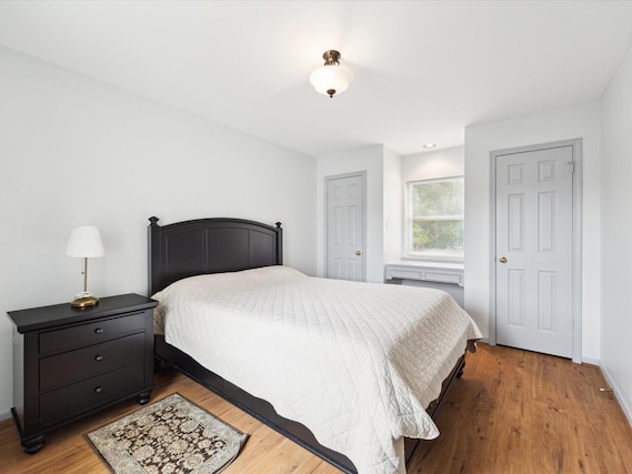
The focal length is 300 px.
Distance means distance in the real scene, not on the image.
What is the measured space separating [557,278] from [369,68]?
262 centimetres

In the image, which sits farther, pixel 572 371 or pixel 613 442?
pixel 572 371

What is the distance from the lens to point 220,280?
268cm

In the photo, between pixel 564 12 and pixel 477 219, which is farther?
pixel 477 219

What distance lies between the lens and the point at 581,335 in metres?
2.76

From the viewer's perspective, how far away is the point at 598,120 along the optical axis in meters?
2.69

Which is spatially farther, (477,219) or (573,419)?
(477,219)

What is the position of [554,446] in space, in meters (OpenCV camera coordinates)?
(1.34, 1.18, 1.67)

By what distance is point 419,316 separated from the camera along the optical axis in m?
1.84

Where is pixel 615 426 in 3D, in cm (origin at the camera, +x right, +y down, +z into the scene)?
(185, 118, 185)

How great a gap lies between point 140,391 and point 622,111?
390 cm

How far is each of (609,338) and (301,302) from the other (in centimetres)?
250

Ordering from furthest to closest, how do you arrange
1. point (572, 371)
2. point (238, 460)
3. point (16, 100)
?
point (572, 371)
point (16, 100)
point (238, 460)

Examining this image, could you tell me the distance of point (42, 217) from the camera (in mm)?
2015

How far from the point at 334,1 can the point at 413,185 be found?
3.29 meters

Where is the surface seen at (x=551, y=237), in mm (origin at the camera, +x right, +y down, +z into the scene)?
(2284, 1, 2898)

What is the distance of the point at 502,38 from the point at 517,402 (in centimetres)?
243

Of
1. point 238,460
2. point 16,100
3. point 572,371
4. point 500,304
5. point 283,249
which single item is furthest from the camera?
point 283,249

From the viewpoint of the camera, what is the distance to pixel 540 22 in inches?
66.6

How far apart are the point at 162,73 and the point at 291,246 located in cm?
245

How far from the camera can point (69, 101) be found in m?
2.15

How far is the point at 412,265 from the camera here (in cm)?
376

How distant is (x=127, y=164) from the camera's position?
246 centimetres
